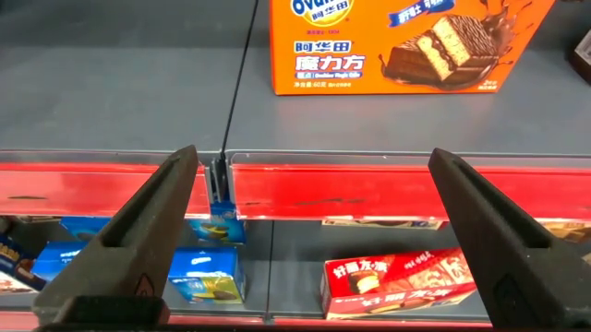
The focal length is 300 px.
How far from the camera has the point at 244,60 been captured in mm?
269

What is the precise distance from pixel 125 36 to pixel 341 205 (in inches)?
10.57

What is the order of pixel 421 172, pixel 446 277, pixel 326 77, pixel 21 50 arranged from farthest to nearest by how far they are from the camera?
pixel 446 277
pixel 21 50
pixel 326 77
pixel 421 172

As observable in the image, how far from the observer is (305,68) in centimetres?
21.9

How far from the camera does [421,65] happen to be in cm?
21.9

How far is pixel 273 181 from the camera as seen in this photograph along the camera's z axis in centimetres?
20.0

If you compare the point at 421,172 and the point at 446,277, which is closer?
the point at 421,172

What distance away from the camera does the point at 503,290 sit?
0.260 feet

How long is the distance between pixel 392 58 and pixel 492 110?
8.6 centimetres

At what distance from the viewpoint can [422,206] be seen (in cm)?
21.0

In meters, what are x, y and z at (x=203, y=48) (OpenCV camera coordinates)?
(-0.085, -0.110, 0.282)

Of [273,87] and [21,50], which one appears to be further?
[21,50]

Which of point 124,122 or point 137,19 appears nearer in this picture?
point 124,122

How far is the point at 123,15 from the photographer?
0.32m

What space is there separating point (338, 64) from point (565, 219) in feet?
0.65

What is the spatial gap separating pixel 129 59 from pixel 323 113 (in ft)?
0.61

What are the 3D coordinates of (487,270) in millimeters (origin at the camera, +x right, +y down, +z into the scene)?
(56, 30, 87)

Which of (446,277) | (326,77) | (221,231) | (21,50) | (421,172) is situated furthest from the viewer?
(221,231)

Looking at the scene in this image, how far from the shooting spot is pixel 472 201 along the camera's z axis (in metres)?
0.09

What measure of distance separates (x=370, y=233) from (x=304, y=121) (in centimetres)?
40.7

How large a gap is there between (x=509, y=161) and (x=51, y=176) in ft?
1.00

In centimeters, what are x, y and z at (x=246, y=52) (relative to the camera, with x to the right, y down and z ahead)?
(-4.5, -10.5, 27.8)

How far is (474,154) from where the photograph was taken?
0.646 feet
